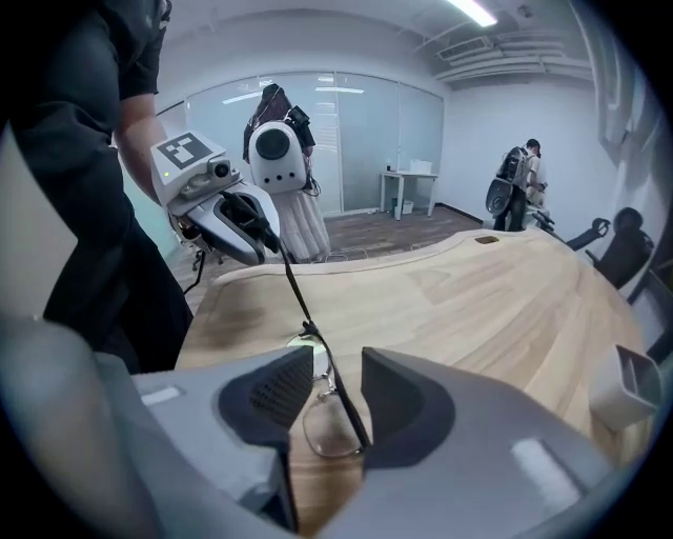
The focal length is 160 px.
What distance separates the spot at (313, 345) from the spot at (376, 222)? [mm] 2614
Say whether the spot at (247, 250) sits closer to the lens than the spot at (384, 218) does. yes
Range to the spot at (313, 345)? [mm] 169
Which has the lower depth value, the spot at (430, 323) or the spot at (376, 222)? spot at (430, 323)
